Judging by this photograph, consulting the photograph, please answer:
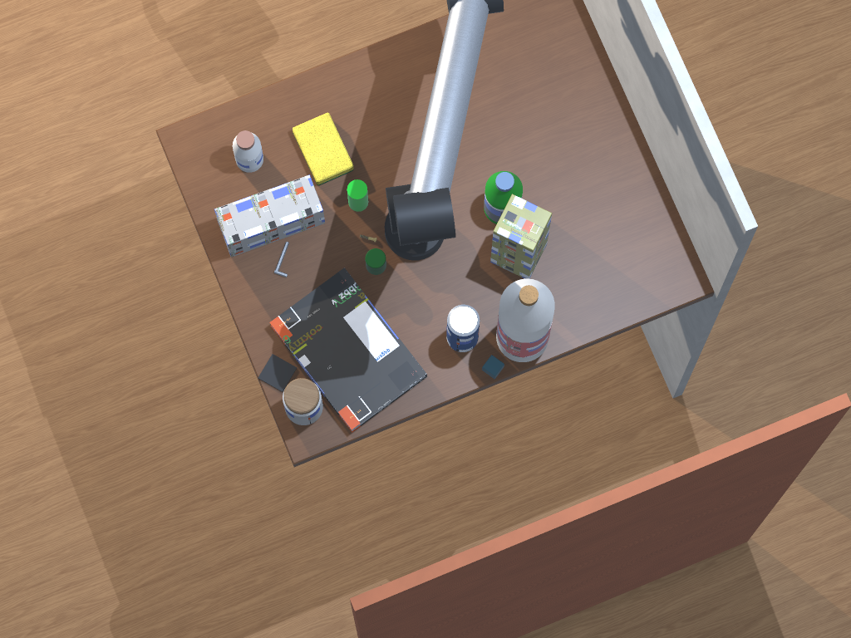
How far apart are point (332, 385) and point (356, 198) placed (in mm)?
313

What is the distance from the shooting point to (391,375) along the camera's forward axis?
4748mm

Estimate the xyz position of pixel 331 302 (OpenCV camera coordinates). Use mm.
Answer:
(-157, -27, 4775)

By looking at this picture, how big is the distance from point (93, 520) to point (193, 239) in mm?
596

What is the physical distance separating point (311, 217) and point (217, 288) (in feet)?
3.243

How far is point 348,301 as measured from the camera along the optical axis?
477.6 cm

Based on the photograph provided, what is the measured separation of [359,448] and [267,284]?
904 millimetres

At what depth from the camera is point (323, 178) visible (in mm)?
4823

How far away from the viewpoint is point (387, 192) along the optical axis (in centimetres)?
464.5

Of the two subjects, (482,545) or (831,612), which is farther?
(831,612)

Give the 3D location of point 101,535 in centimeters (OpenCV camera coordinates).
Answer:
(-63.3, 42.3, 561.0)

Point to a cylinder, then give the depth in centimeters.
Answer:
(376,261), 476.9 centimeters

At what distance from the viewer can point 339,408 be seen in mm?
4736

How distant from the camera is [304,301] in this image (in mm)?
4775

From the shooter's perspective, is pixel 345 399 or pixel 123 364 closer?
pixel 345 399

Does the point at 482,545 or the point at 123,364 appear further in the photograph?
the point at 123,364

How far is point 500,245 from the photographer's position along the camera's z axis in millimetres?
4677

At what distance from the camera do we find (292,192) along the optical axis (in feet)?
15.603
